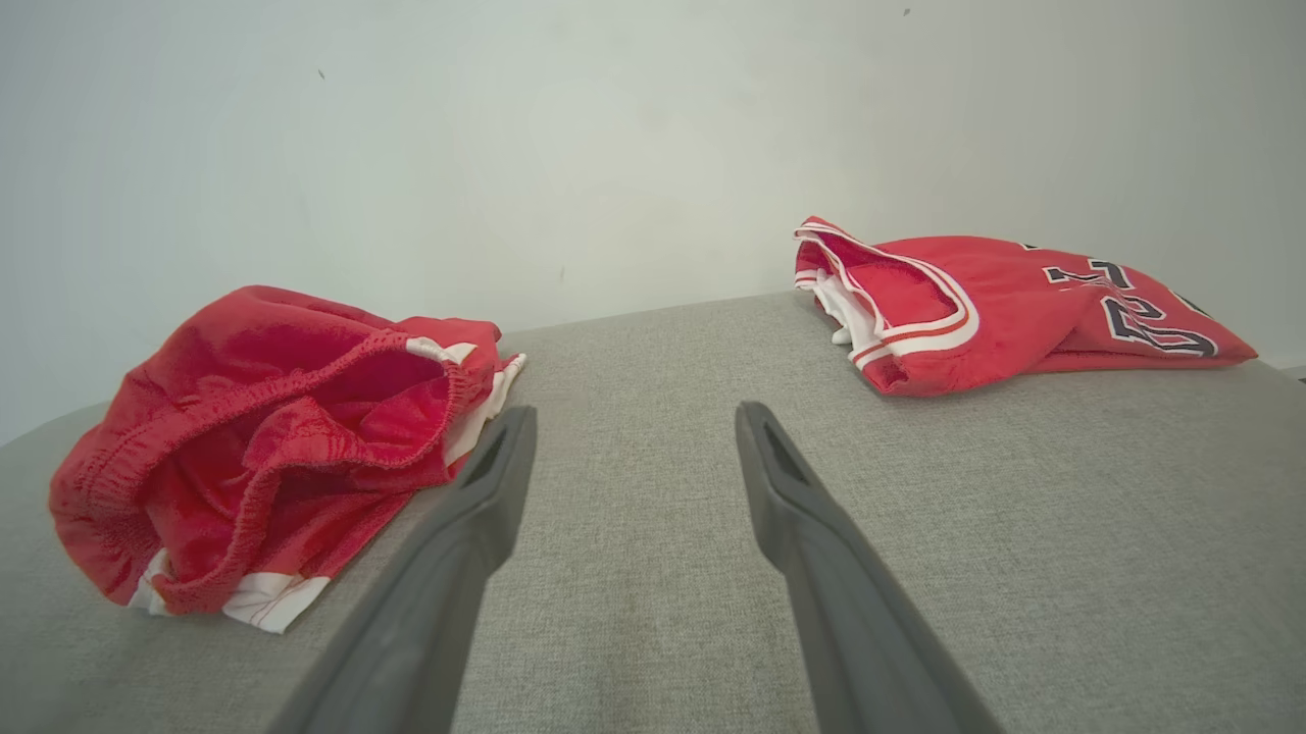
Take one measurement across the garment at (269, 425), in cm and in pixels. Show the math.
Physical size ≈ 12.0 cm
Edges: (179, 326), (370, 538)
Size in the image = √((370 − 179)² + (538 − 326)²) = 285 px
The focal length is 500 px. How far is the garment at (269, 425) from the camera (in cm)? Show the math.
Distance = focal length × physical size ÷ size in the image = 500 × 12.0 ÷ 285 = 21.1 cm
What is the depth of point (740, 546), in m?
0.21
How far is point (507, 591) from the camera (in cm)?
20.4
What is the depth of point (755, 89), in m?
0.50
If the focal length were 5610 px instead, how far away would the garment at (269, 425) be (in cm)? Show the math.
Distance = focal length × physical size ÷ size in the image = 5610 × 12.0 ÷ 285 = 236.2 cm
